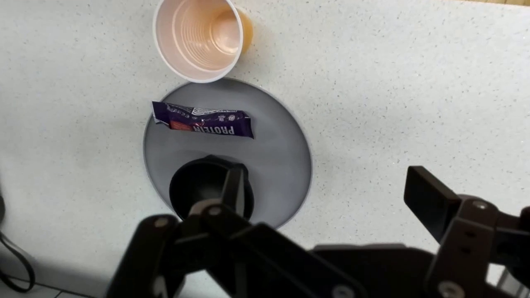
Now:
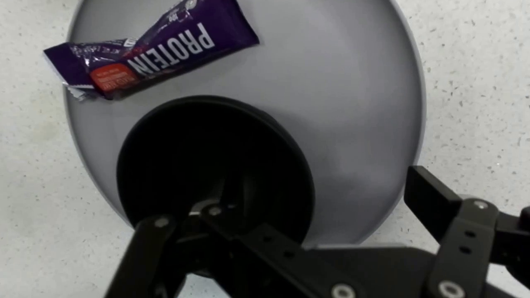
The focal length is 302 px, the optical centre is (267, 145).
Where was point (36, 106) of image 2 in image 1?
[124, 110]
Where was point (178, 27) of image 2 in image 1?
[222, 124]
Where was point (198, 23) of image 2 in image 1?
[231, 126]
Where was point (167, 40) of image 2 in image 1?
[215, 127]
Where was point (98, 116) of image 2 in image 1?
[160, 131]
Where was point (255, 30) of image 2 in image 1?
[253, 134]
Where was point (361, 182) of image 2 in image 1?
[274, 209]
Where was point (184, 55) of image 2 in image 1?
[219, 132]
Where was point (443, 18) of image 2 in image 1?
[328, 161]
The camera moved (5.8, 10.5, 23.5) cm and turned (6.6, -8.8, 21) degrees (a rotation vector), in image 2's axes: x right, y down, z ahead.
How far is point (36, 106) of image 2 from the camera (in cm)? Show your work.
Same point in image 1: (124, 110)
Lens distortion: small
Corrected for the turn = (124, 110) rotated by (-6.6, 8.8, -21) degrees = (179, 188)
Parallax in x = 179 - 36 = 143 px
Pixels from centre = 179 - 267 = -88 px
Depth = (focal length * move right - pixels from centre * move ahead) / parallax = (302 * 5.8 - (-88) * 23.5) / 143 = (1751.6 - (-2068)) / 143 = 3819.6 / 143 = 26.7 cm
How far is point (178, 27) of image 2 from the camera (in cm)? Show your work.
Same point in image 1: (222, 124)
Lens distortion: small
Corrected for the turn = (222, 124) rotated by (-6.6, 8.8, -21) degrees = (270, 167)
Parallax in y = 167 - 27 = 140 px
Pixels from centre = 167 - 145 = 22 px
Depth = (focal length * move down - pixels from centre * move ahead) / parallax = (302 * 10.5 - 22 * 23.5) / 140 = (3171 - 517) / 140 = 2654 / 140 = 19.0 cm
